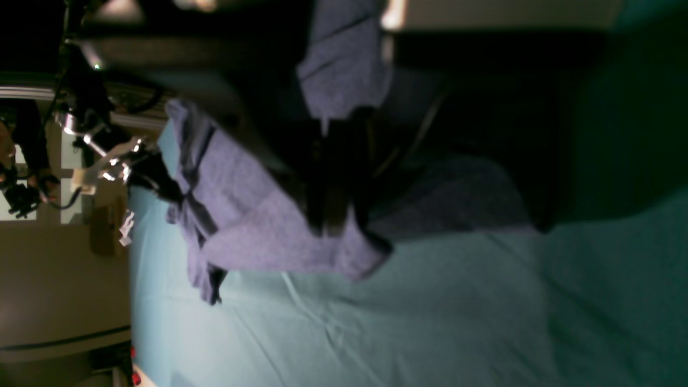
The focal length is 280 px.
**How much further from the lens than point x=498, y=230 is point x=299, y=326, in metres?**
approx. 0.142 m

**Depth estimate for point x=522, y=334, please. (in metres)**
approx. 0.144 m

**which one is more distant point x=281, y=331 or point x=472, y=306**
point x=281, y=331

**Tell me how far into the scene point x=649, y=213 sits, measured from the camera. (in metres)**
approx. 0.111 m

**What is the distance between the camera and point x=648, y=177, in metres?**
approx. 0.112 m

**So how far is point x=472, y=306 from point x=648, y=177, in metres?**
approx. 0.099 m

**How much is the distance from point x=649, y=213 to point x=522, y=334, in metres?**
approx. 0.077 m

